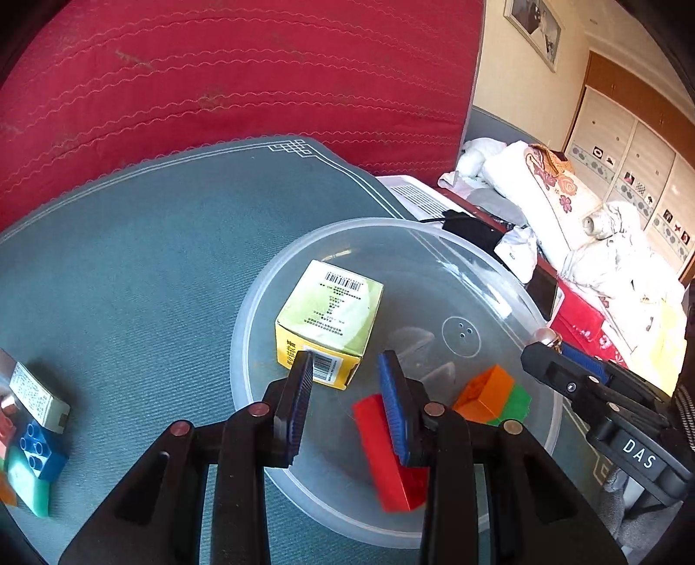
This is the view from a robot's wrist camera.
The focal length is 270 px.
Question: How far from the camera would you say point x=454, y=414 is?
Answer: ~72 mm

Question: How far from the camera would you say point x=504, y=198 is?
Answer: ~829 mm

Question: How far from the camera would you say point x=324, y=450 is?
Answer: ~126 mm

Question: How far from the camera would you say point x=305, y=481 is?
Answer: ~93 mm

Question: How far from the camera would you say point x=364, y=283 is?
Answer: ~145 mm

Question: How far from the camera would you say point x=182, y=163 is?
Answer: ~316 mm

